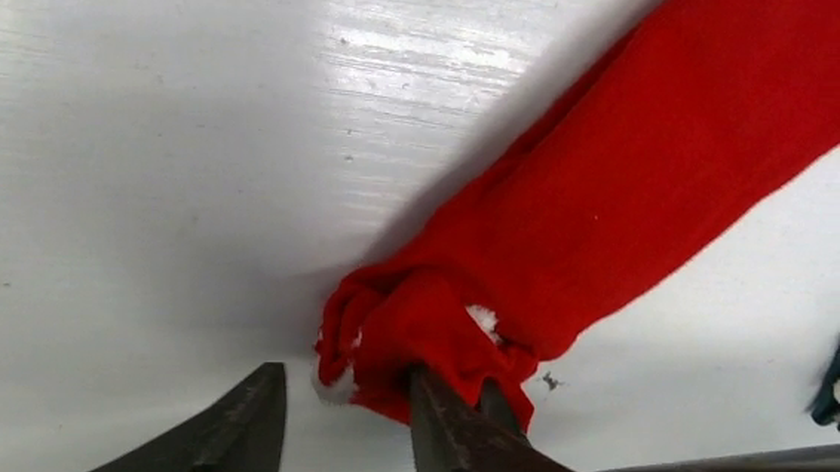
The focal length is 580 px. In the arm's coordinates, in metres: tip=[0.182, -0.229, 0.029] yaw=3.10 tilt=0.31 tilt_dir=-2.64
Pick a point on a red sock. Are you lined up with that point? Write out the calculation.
Red sock: at (713, 103)
Going straight down, the gripper lands at: (341, 358)
Offset right in the image ~ 0.093 m
Offset up in the image ~ 0.057 m
Image right, in the arm's axes = (cos(yaw), sin(yaw)) = (cos(3.10), sin(3.10)) = (-0.999, 0.042)
Image up, in the arm's axes = (-sin(yaw), cos(yaw)) = (-0.042, -0.999)
Move = offset right * image right + offset up * image up = 0.093 * (-0.999, 0.042) + 0.057 * (-0.042, -0.999) = (-0.095, -0.053) m
Goal = tip + move = (0.182, -0.229) + (-0.095, -0.053) = (0.087, -0.282) m
Length of the move = sqrt((-0.095)**2 + (-0.053)**2) = 0.109 m
Lined up (within 0.02 m)? 0.109 >= 0.02, so no
